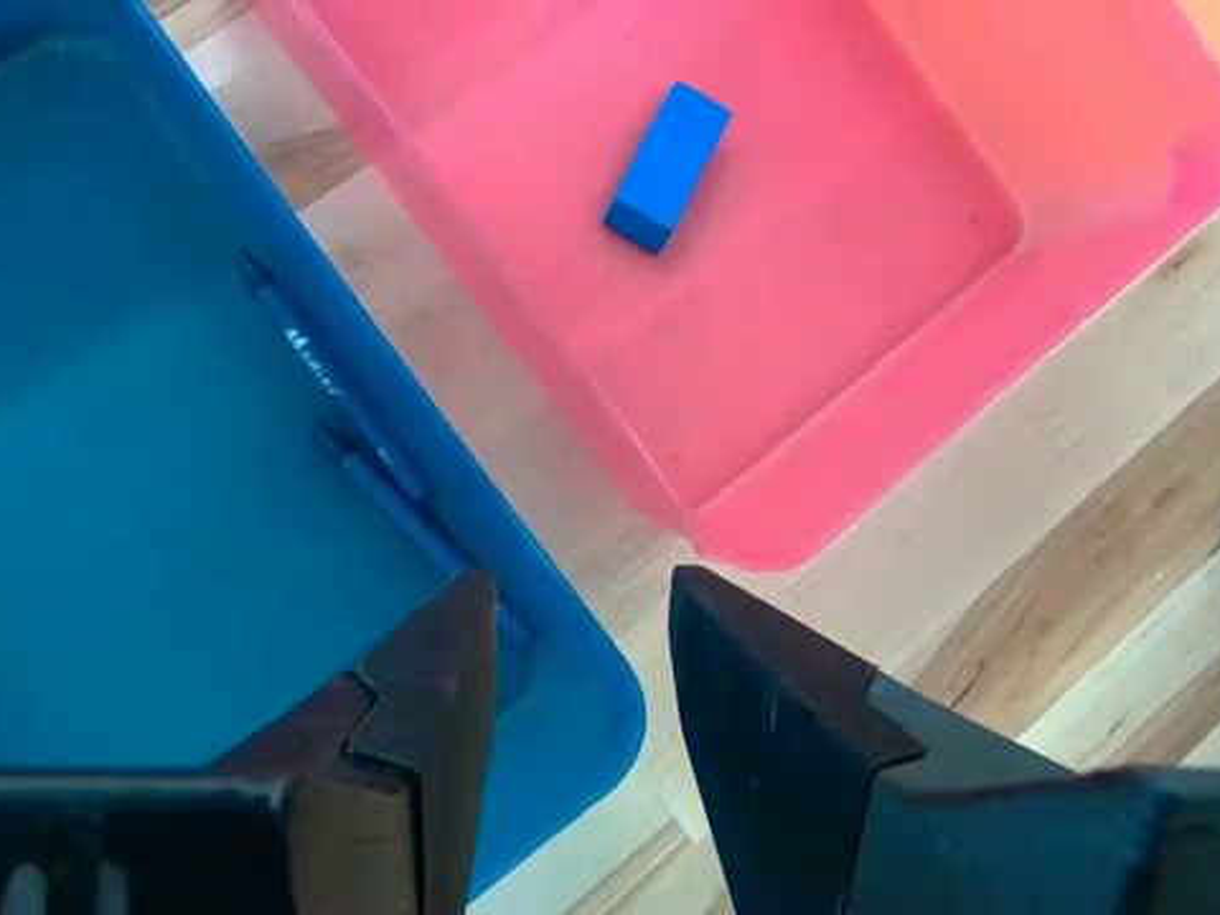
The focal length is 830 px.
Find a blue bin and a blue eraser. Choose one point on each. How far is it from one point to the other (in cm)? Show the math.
Blue bin: pixel (34, 430), depth ≈ 22.7 cm
Blue eraser: pixel (667, 169), depth ≈ 24.7 cm
Difference across the image ≈ 19.6 cm
Depth difference = 24.7 - 22.7 = 2.0 cm
Total distance = √(difference across the image² + depth difference²) = √(19.6² + 2.0²) = 19.7 cm
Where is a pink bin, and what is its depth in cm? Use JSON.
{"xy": [923, 230], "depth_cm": 26.9}
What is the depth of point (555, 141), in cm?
25.3
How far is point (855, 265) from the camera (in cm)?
26.4
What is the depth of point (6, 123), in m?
0.230
